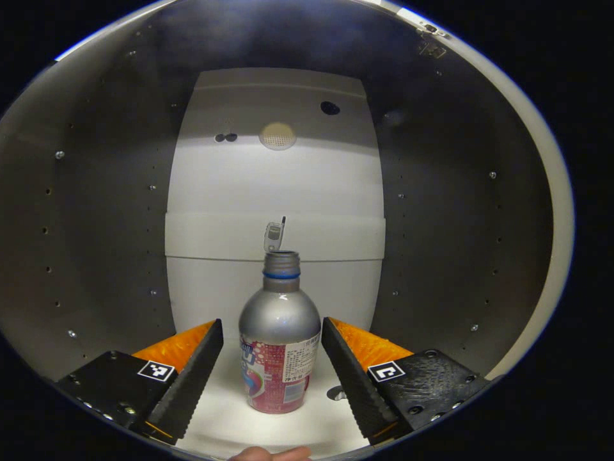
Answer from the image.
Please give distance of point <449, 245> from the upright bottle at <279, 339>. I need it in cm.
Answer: 18.2 cm
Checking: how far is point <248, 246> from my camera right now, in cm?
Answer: 25.8 cm
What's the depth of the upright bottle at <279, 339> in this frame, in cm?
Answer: 11.1 cm
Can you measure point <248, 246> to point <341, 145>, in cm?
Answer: 22.5 cm
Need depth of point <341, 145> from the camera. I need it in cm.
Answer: 29.7 cm
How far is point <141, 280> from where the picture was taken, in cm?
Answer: 18.4 cm
